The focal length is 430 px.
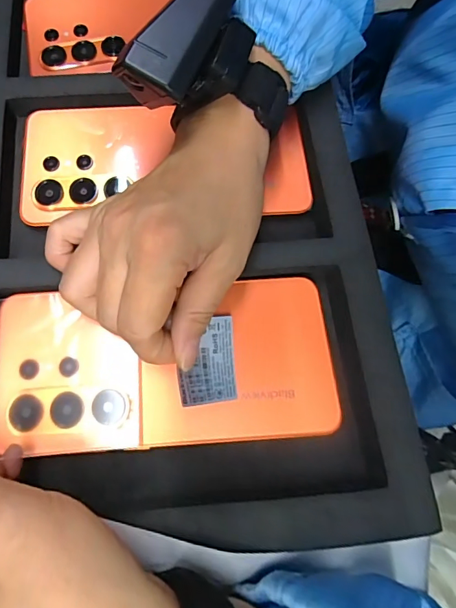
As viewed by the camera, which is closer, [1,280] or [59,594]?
[59,594]

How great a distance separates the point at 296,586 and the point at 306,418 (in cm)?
6.5

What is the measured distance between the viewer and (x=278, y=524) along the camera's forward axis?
0.216m

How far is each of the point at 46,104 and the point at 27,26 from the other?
71 millimetres

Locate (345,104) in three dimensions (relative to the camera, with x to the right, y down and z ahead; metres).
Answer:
(0.097, -0.176, 0.349)

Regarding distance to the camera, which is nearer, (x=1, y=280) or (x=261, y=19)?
(x=261, y=19)

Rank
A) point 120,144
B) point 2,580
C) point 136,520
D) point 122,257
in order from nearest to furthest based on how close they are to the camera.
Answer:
point 2,580 < point 122,257 < point 136,520 < point 120,144

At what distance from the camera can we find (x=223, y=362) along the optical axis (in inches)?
8.98

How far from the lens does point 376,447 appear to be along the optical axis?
0.232m

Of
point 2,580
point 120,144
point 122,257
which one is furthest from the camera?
point 120,144

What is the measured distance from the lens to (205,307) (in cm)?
20.1

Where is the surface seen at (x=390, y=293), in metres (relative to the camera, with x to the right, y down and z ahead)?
(0.123, -0.020, 0.367)

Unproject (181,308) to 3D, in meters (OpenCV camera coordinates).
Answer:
(-0.024, -0.003, 0.199)

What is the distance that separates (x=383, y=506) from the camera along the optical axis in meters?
0.225

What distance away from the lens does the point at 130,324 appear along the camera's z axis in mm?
179

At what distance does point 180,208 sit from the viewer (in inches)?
6.75

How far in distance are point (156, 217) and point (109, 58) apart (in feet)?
0.497

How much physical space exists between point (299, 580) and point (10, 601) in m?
0.114

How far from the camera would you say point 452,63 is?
214mm

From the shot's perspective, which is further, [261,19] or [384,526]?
[384,526]

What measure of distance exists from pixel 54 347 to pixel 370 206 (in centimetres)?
26.8

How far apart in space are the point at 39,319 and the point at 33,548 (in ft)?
0.351

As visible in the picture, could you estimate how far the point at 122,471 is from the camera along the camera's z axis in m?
0.227
